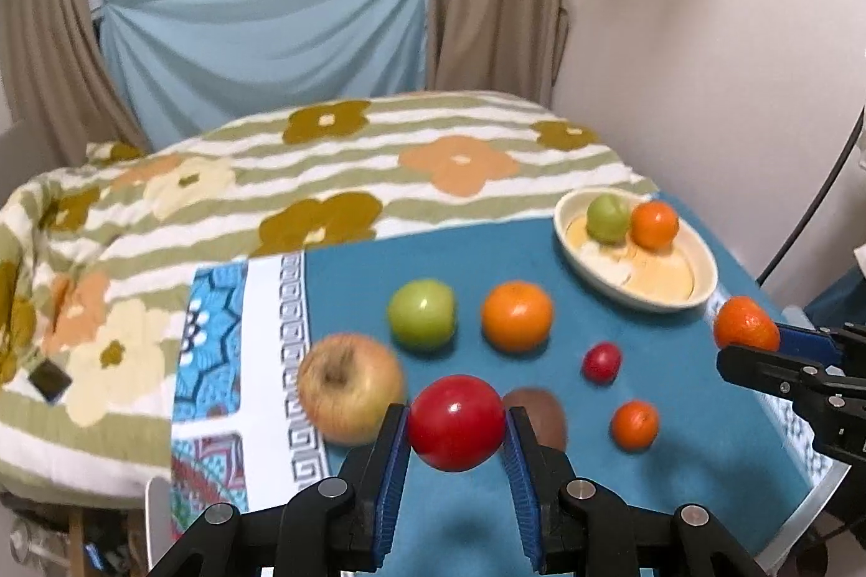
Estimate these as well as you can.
If sunlight bounced off a mirror at the yellow apple at (348, 386) and landed on the brown kiwi, which way in the frame would the reflected light travel, right or left?
right

If the brown kiwi were moved halfway toward the yellow apple at (348, 386), would it then be left of the yellow apple at (348, 386) in the camera's view?
no

Which way should a wrist camera swing, right or left, to re-center its view from the small red fruit at (601, 363) to the red tomato-like fruit at (456, 422)?
left

With two side-by-side cameras at this spot, which would have the bigger pixel offset between views: the brown kiwi or the red tomato-like fruit at (456, 422)?
the red tomato-like fruit

Swiping on a touchscreen showing this image from the small red fruit at (601, 363) straight over to the green apple at (421, 312), would the swipe go left or right?
left

